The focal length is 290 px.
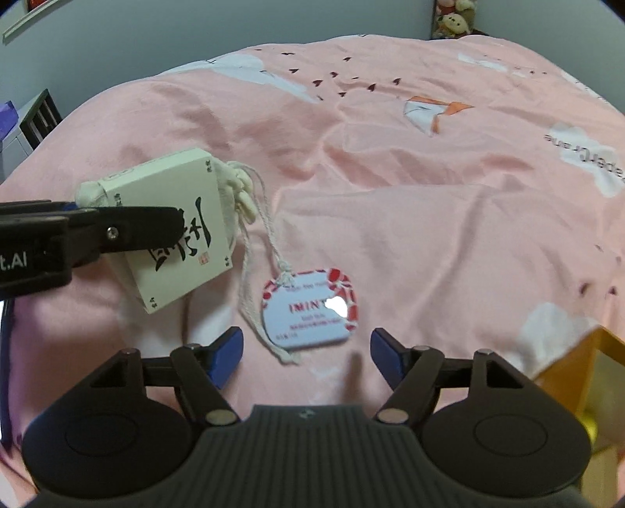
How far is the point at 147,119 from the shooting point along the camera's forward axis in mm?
175

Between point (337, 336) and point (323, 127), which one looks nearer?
point (337, 336)

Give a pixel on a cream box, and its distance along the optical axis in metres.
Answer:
(175, 184), 0.122 metres

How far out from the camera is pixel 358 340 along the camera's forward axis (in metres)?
0.187

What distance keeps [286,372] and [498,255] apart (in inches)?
6.98

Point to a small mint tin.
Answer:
(310, 312)

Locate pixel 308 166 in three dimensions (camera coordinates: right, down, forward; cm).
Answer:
(0.0, -8.9, 26.0)

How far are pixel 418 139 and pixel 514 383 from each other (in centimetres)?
27.4

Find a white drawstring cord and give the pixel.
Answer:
(245, 267)

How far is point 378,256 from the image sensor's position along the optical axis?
0.678 feet

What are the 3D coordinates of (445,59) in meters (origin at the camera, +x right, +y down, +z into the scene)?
(0.260, -0.385, 0.409)

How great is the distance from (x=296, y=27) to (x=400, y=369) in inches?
54.86

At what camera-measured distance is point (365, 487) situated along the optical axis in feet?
0.113

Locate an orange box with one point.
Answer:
(577, 363)

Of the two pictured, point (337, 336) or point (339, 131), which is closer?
point (337, 336)

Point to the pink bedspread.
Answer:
[429,218]

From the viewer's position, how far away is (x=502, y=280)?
0.181 m

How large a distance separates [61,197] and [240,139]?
0.141 meters

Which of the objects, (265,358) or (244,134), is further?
(244,134)

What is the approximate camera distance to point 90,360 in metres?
0.132

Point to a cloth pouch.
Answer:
[234, 183]

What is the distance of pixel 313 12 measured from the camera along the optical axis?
954mm

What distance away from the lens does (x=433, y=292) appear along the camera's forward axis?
0.196 m
